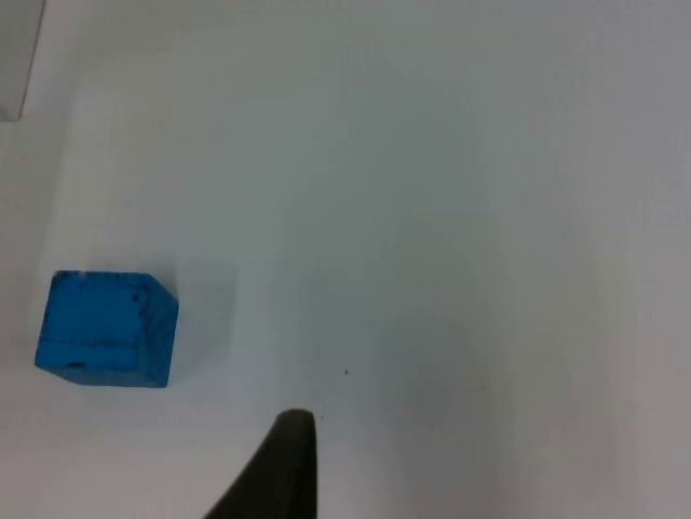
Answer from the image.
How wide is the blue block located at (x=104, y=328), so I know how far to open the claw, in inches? 2.7 in.
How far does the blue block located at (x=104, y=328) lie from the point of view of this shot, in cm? 32.4 cm.
